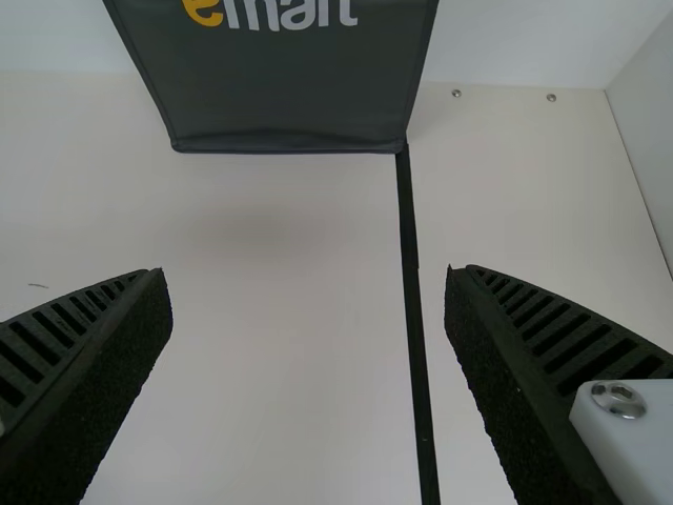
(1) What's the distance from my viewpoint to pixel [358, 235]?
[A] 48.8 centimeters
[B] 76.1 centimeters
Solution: A
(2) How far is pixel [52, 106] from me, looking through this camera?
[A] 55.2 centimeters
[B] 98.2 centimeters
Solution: A
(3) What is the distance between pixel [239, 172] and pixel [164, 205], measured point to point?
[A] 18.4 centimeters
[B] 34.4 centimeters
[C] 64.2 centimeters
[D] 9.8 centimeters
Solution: D
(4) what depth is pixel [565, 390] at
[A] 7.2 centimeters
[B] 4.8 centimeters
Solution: A
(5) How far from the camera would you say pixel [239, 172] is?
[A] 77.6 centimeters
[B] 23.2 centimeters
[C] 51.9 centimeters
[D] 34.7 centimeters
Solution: C
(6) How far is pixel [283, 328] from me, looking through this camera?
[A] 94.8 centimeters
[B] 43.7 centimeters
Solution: B
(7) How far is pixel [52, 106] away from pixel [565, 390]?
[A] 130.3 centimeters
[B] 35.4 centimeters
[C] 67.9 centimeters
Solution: C
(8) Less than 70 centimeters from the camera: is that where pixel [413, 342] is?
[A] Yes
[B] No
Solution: A
